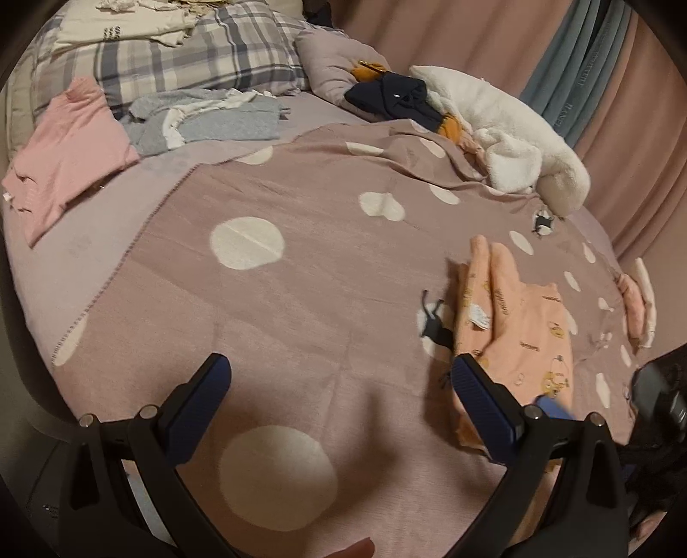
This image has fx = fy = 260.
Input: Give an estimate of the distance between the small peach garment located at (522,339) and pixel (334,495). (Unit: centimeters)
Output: Around 18.6 centimeters, point to point.
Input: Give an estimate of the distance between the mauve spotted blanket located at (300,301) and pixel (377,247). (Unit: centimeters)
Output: Around 10.4 centimeters, point to point.
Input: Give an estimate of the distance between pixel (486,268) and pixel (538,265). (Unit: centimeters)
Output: Around 29.3 centimeters, point to point.
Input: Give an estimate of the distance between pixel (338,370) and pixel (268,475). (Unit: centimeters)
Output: Around 8.0 centimeters, point to point.
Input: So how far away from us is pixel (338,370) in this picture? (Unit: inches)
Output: Close to 6.4 inches.
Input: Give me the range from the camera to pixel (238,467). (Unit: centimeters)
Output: Roughly 10.4 centimeters from the viewpoint.
